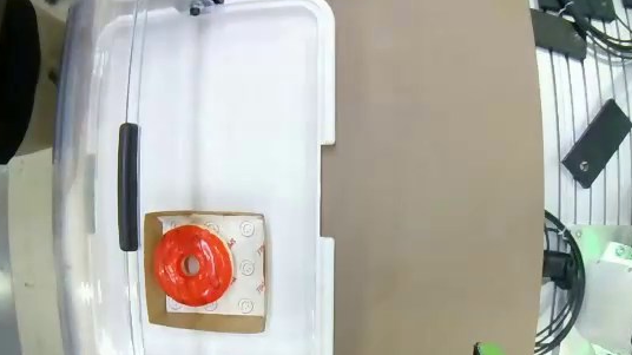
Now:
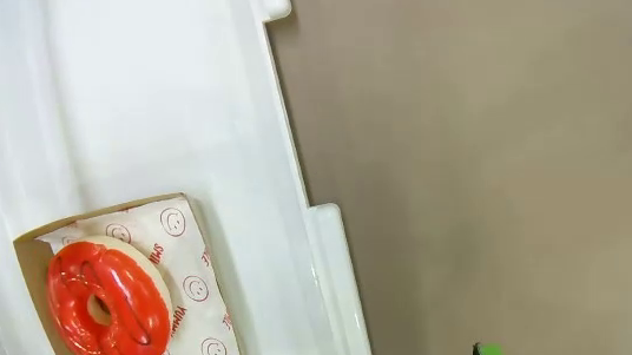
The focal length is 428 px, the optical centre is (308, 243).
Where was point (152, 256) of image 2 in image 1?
[228, 244]
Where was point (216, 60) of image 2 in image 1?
[291, 156]
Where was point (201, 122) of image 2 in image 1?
[276, 184]
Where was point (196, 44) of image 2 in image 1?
[283, 144]
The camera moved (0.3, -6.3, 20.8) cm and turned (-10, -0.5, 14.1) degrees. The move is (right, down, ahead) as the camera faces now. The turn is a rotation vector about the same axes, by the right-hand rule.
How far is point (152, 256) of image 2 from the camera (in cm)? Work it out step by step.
In image 1: (228, 244)
Lens distortion: too large to triangulate
Estimated depth: about 21.9 cm
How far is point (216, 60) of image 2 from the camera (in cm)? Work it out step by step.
In image 1: (291, 156)
Lens distortion: too large to triangulate
Estimated depth: about 19.8 cm
